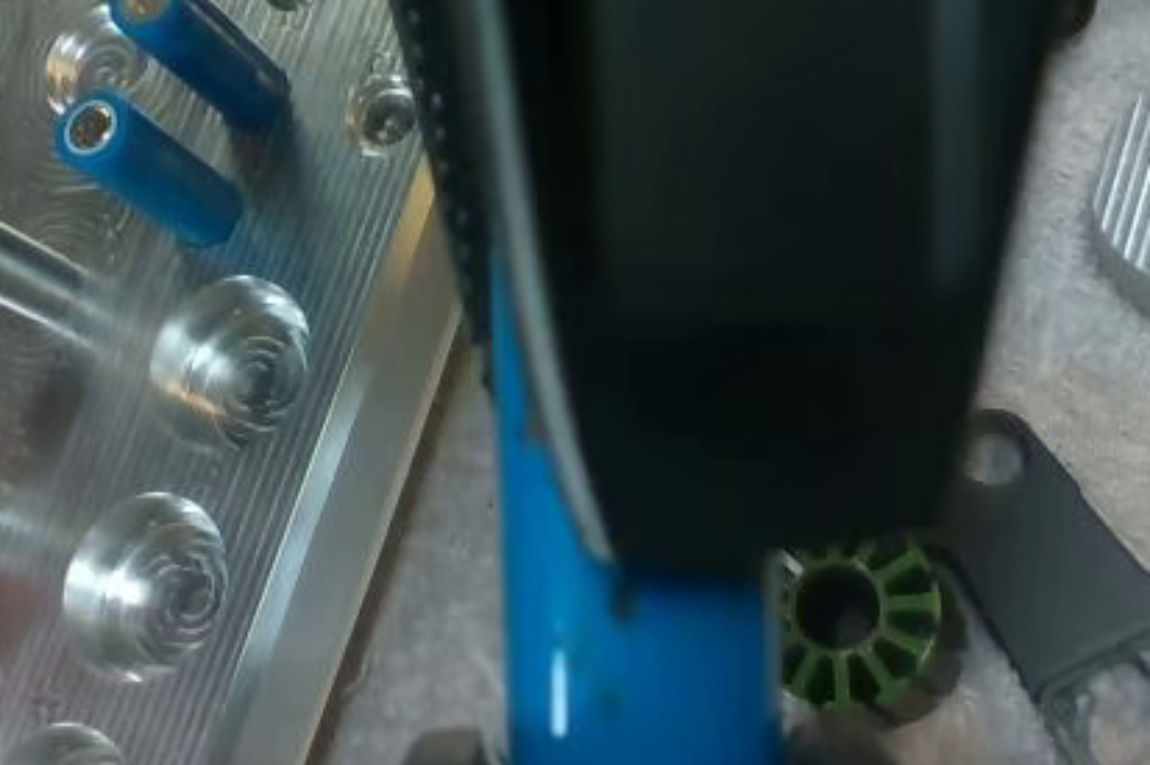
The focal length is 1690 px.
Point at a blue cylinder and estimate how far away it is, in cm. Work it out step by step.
Pixel: (162, 9)
Edges: (171, 71), (226, 16)
Apparent size = sqrt((226 - 171)^2 + (71 - 16)^2) = 78 px
Real size: about 1.6 cm
Depth = focal length * real size / apparent size = 1690 * 1.6 / 78 = 34.7 cm
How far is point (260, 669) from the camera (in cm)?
34.7
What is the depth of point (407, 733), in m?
0.384
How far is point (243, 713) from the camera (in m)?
0.345
